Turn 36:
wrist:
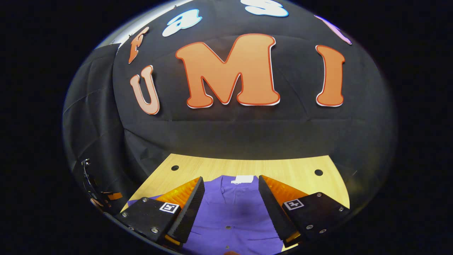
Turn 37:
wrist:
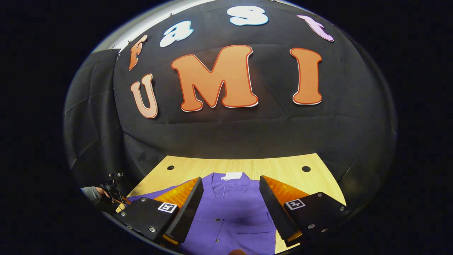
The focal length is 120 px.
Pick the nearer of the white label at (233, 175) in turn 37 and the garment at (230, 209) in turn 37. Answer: garment
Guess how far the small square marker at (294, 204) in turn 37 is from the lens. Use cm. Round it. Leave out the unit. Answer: 6
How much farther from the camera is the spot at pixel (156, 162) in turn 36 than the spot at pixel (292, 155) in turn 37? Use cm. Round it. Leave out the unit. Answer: 15
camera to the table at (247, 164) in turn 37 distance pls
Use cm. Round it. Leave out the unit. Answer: 63
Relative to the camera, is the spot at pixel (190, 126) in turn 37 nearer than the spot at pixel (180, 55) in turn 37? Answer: no
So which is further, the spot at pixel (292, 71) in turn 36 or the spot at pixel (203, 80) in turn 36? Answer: spot at pixel (203, 80) in turn 36
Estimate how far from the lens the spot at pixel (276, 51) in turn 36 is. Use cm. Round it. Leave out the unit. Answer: 25
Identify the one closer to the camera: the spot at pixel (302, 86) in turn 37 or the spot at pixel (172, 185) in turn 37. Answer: spot at pixel (302, 86) in turn 37
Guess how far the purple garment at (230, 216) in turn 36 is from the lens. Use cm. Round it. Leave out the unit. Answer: 30
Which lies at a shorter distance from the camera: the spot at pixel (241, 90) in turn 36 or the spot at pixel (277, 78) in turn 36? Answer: spot at pixel (277, 78) in turn 36
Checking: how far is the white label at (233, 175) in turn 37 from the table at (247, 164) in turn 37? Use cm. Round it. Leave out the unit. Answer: 13
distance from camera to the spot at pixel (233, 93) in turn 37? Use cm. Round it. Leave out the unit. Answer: 44
